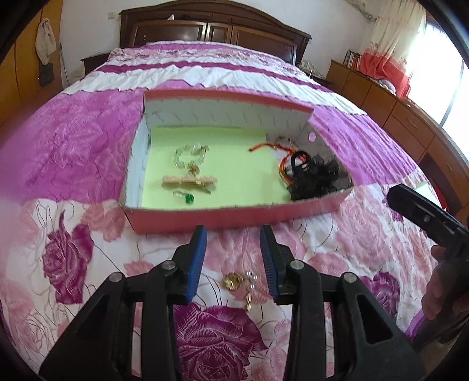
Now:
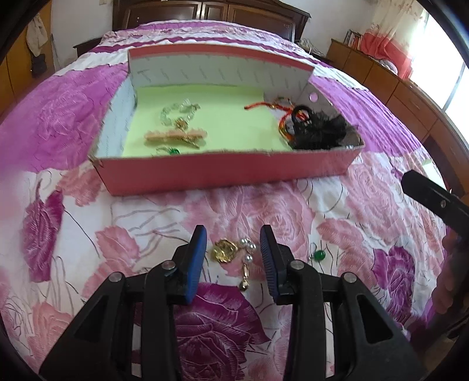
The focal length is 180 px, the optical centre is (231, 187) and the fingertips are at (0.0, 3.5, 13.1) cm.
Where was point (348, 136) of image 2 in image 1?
[341, 177]
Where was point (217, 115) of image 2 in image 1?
[225, 158]
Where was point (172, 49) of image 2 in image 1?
[184, 93]
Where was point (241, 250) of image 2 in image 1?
[246, 281]
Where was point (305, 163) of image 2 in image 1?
[301, 208]
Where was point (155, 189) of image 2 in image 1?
[175, 230]
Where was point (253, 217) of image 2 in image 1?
[256, 254]
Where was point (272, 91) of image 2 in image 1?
[274, 132]
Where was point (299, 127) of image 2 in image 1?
[297, 172]
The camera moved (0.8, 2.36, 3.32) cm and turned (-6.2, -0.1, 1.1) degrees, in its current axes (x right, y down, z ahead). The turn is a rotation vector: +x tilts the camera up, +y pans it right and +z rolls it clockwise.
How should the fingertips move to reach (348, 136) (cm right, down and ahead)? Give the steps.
In image 1: (341, 177)
Lens distortion: too large to triangulate
Depth by eye ≈ 19.1 cm
Right of the camera ≈ 15.2 cm
Down from the camera ≈ -6.6 cm
Offset = (right, down, depth) - fingertips = (15.2, -6.6, 19.1) - (0.0, 3.5, 13.1) = (15.2, -10.1, 6.0) cm
Between the fingers? no
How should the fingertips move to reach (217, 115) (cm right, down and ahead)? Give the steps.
In image 1: (225, 158)
Lens distortion: too large to triangulate
Depth by eye ≈ 22.0 cm
Right of the camera ≈ -1.8 cm
Down from the camera ≈ -9.4 cm
Offset = (right, down, depth) - fingertips = (-1.8, -9.4, 22.0) - (0.0, 3.5, 13.1) = (-1.8, -12.9, 8.9) cm
Between the fingers? no
